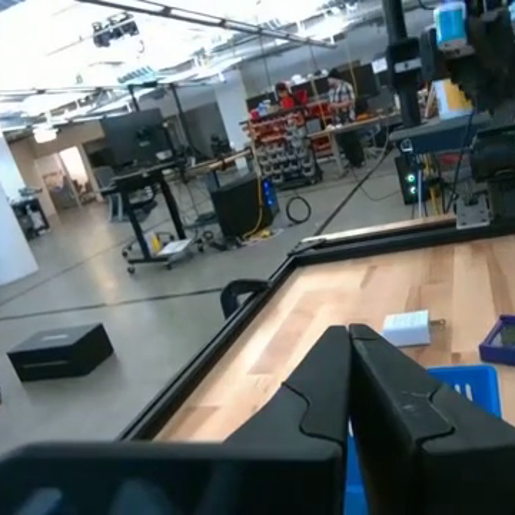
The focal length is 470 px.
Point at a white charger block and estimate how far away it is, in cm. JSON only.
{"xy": [405, 331], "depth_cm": 47.7}
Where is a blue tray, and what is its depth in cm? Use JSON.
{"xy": [471, 379], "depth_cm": 31.4}
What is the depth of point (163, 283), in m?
3.856
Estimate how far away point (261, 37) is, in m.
4.749
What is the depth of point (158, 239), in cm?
447.0
